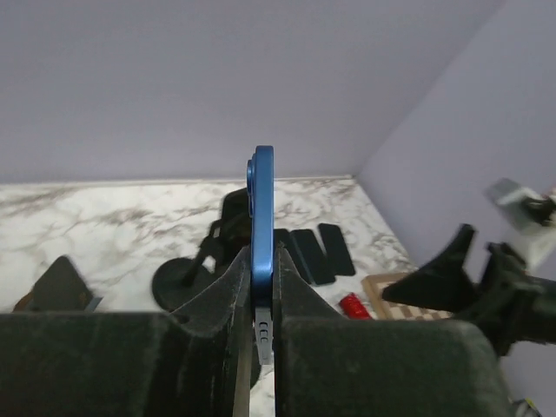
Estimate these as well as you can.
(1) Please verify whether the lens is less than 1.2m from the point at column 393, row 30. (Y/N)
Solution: Y
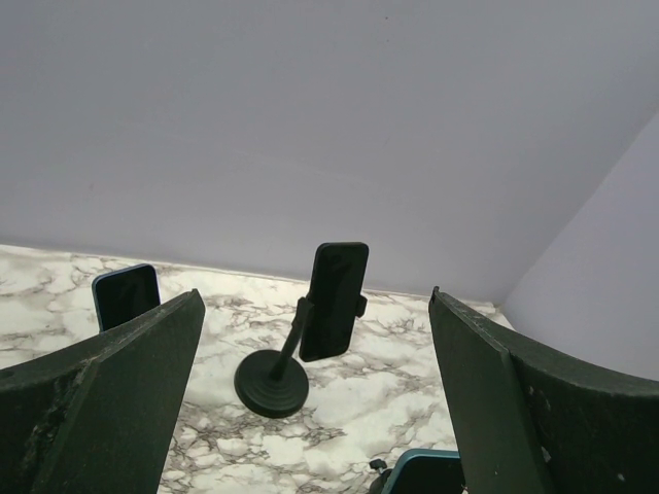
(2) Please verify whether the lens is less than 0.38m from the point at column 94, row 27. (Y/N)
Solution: N
